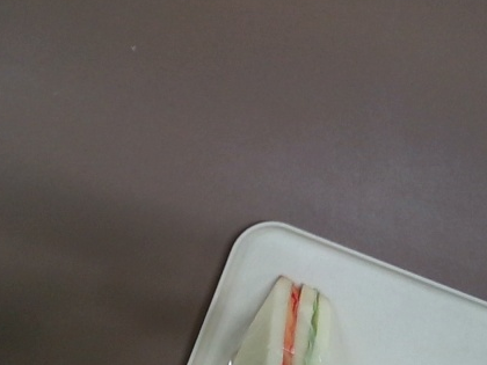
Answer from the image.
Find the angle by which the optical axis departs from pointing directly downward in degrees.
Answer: 5
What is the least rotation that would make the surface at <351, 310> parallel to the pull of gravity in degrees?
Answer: 90
